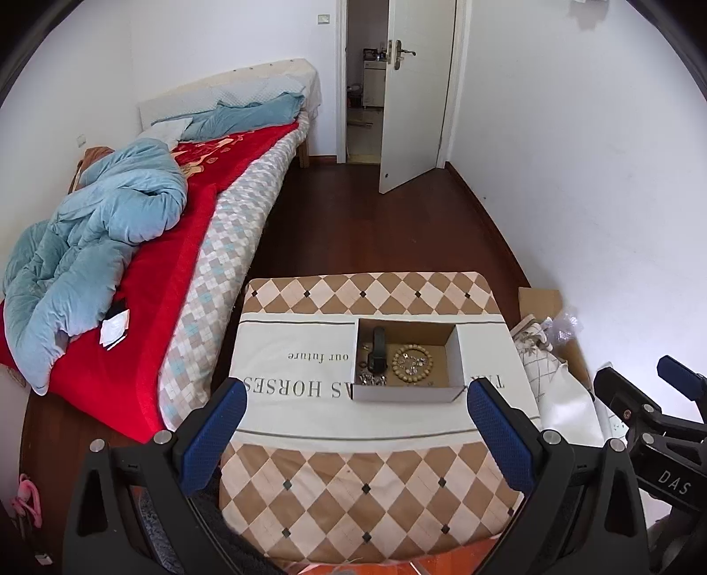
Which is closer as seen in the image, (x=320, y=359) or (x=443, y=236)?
(x=320, y=359)

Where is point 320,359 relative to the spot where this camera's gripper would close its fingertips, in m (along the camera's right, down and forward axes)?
(-0.063, 0.073, 0.349)

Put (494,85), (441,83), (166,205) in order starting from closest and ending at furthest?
1. (166,205)
2. (494,85)
3. (441,83)

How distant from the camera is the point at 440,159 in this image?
2.040 metres

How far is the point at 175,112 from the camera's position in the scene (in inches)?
56.53

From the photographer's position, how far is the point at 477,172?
5.180ft

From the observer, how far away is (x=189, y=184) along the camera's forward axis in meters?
0.846

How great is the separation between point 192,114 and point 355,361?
2296mm

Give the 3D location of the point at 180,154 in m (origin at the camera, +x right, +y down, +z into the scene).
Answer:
(-1.094, -0.909, 1.250)

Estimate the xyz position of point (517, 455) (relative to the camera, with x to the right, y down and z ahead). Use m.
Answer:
(0.051, 0.049, 0.064)

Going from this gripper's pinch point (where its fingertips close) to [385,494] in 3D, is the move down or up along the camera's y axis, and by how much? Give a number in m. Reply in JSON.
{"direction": "down", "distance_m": 0.258}

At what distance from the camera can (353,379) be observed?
0.383m

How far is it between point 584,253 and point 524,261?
427 millimetres

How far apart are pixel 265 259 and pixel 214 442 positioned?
1.322 m

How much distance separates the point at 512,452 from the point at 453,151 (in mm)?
2387

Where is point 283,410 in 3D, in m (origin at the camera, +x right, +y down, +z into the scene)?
(-0.120, 0.184, 0.415)

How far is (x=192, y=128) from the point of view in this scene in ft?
4.598

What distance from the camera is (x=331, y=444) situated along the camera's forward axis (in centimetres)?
38.2

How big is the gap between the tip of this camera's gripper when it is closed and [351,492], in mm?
323

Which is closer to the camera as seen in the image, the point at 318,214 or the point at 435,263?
the point at 435,263

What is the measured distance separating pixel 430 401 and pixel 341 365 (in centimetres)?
16.9

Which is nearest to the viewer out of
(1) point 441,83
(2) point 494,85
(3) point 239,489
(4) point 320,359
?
(3) point 239,489

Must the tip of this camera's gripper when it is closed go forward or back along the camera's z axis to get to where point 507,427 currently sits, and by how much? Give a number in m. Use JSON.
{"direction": "back", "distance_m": 0.057}

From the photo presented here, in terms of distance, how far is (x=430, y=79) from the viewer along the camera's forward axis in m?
1.336

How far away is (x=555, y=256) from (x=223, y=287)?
1224mm

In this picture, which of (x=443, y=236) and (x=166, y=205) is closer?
(x=166, y=205)

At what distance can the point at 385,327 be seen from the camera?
47.0cm
